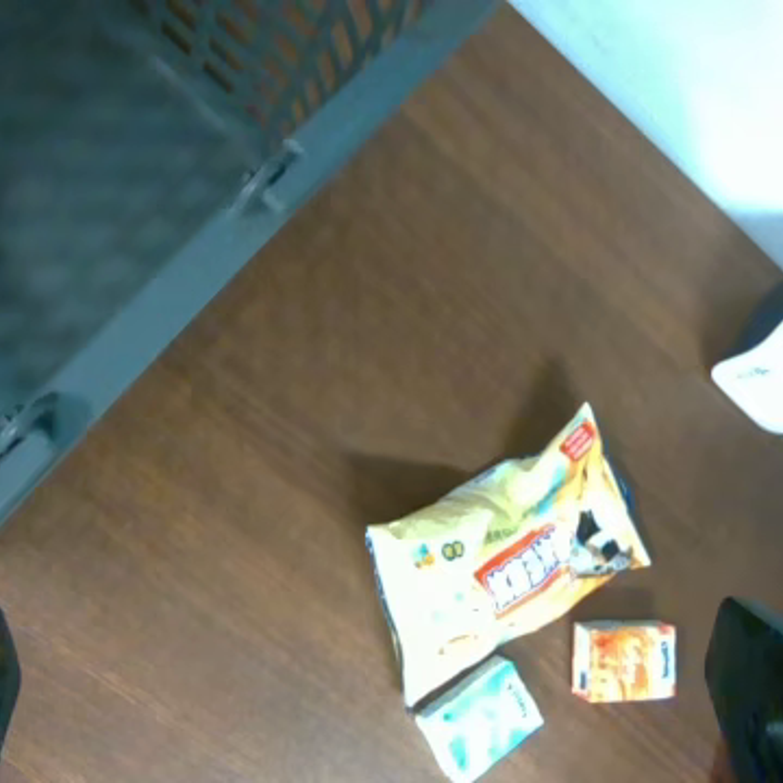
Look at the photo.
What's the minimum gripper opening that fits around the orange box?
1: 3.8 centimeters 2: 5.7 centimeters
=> 2
